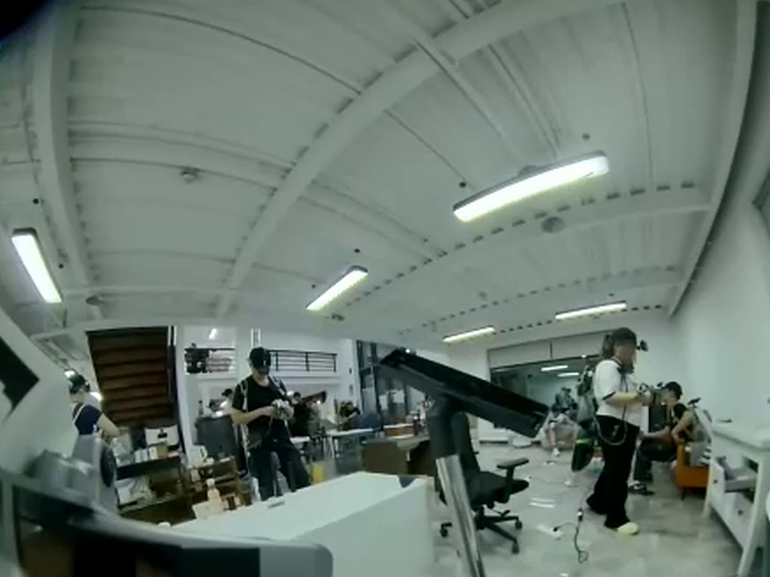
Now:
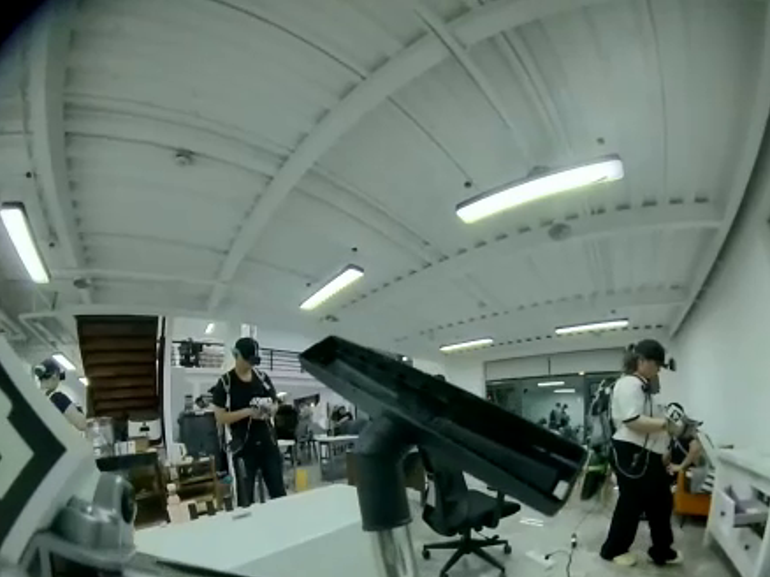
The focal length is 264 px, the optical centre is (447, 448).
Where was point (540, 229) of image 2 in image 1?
[534, 221]
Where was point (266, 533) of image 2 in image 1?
[304, 515]
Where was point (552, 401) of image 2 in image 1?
[558, 386]
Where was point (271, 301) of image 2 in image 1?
[279, 305]
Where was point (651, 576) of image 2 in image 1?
[653, 543]
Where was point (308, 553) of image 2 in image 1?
[344, 528]
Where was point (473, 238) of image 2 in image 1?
[471, 234]
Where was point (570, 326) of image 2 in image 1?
[570, 311]
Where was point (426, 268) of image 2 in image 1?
[426, 264]
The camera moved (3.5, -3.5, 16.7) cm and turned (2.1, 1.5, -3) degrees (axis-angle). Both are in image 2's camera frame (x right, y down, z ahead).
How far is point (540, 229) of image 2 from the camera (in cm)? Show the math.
Match in image 1: (534, 221)
Lens distortion: too large to triangulate
Estimated depth ≈ 206.5 cm
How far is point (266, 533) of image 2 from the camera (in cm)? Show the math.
Match in image 1: (304, 515)
Lens distortion: too large to triangulate
Estimated depth ≈ 100.6 cm
